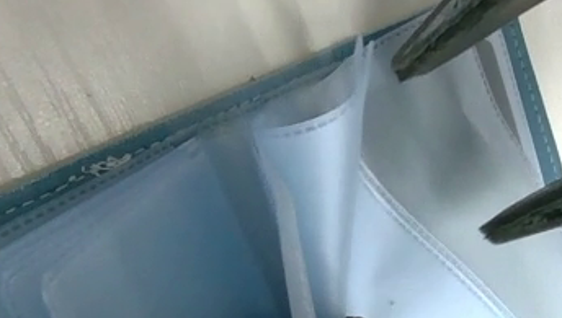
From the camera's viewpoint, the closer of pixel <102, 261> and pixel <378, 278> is pixel <102, 261>.
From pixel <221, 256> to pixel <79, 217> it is 26mm.
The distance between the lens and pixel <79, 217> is 122mm.
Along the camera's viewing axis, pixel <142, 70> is 134mm out.
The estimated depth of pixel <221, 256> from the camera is 132mm.
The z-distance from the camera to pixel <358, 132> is 135mm.
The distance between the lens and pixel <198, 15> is 140mm.
